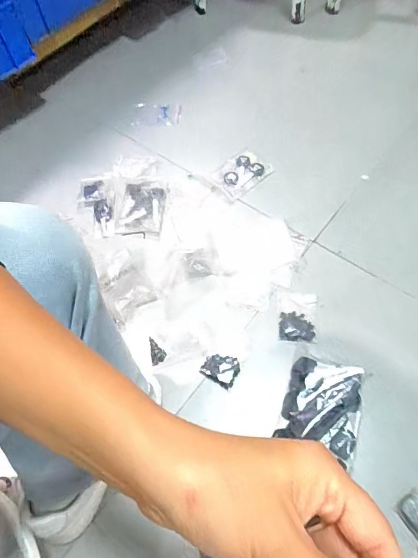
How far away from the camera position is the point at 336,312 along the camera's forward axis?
0.695m

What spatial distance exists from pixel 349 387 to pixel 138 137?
2.567 ft

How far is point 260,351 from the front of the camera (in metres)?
0.654

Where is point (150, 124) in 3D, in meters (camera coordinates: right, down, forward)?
(-0.145, -0.386, 0.974)

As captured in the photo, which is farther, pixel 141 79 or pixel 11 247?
pixel 141 79

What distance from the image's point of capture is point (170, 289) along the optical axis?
73.3cm

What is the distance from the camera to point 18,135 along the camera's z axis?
100.7 centimetres

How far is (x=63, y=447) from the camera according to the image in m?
0.181

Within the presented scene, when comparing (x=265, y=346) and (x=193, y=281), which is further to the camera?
(x=193, y=281)

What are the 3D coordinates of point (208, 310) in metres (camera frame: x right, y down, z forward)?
(-0.001, 0.056, 0.701)

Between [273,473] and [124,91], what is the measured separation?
1.072 meters

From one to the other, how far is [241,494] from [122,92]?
1080mm

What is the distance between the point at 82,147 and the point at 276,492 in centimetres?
106.9

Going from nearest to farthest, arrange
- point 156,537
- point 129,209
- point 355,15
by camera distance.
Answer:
point 156,537
point 129,209
point 355,15

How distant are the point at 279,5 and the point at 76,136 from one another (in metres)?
0.692

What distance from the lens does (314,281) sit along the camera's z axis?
724mm

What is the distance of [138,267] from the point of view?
0.750 m

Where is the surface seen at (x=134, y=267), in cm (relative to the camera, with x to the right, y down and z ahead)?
(-14.2, -2.3, 75.1)

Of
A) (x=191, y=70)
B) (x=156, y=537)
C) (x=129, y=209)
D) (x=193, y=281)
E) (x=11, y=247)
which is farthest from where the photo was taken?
(x=191, y=70)

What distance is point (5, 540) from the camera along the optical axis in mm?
555

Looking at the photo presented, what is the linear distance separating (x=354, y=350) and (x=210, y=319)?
0.248 m

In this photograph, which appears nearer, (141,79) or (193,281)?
(193,281)

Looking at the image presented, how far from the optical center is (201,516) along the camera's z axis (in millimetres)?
155
